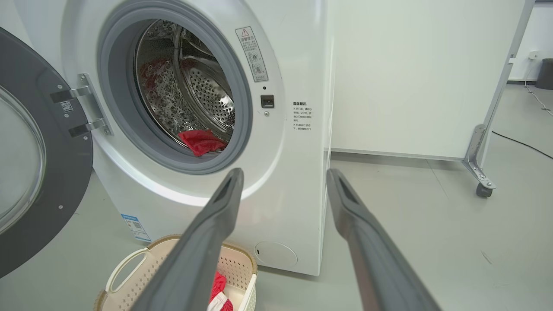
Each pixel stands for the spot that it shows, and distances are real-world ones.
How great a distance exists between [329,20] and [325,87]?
8.1 centimetres

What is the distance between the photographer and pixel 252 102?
0.348 meters

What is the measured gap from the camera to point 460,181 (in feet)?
2.728

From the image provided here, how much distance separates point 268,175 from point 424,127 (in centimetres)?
76.3

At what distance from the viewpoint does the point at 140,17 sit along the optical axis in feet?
1.067

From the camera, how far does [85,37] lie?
1.204 ft

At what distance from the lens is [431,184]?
0.831 m

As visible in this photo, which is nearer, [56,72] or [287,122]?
[287,122]

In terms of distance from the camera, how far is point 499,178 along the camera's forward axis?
0.827 m

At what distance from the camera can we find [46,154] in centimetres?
35.3

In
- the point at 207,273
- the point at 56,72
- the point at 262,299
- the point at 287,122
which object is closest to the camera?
the point at 207,273

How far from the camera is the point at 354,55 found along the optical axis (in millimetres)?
768

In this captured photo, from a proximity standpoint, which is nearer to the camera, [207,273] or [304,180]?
[207,273]

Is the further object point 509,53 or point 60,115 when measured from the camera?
point 509,53

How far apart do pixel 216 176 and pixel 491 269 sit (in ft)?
2.392

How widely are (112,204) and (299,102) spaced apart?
3.027 feet

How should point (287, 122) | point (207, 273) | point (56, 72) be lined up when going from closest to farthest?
point (207, 273), point (287, 122), point (56, 72)

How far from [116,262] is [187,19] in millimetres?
691

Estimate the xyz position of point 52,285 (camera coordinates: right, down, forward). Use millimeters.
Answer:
(-622, 367, 551)

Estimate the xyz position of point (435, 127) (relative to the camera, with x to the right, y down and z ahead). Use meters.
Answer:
(0.630, -0.108, 0.822)

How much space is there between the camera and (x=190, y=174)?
1.534 ft

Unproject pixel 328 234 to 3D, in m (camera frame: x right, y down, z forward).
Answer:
(0.163, 0.244, 0.648)

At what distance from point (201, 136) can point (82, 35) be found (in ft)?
0.945
